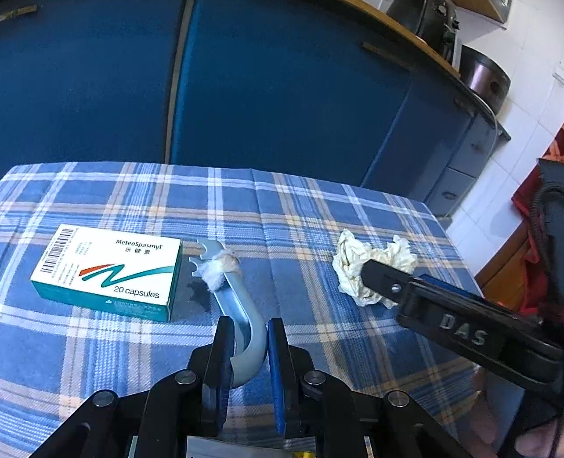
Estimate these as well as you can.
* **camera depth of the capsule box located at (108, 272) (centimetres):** 12.8
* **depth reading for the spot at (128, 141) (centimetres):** 35.4
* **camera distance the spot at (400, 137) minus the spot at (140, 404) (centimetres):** 54.7
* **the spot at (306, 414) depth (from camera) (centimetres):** 6.1
